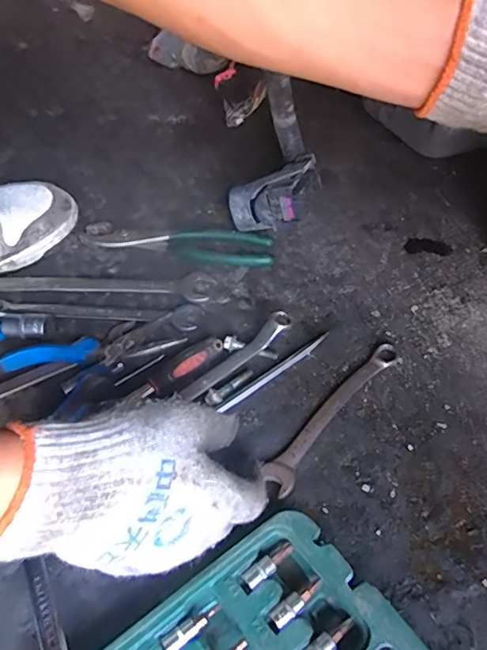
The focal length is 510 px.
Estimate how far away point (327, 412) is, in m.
0.39
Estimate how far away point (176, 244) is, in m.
0.52
